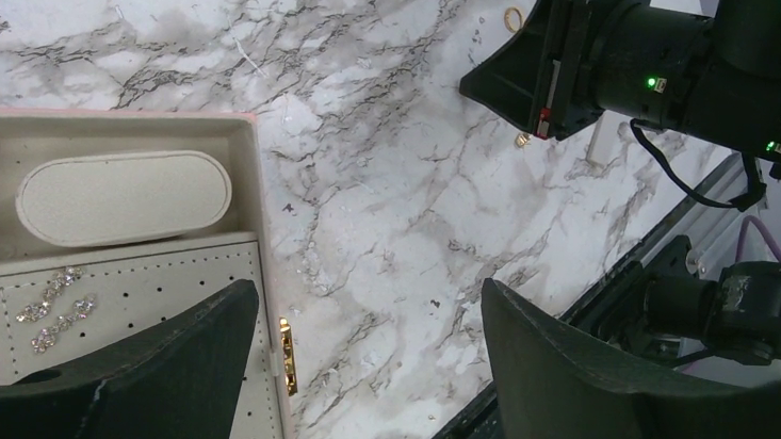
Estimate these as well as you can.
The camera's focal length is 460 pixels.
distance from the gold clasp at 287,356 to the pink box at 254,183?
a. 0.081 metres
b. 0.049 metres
a

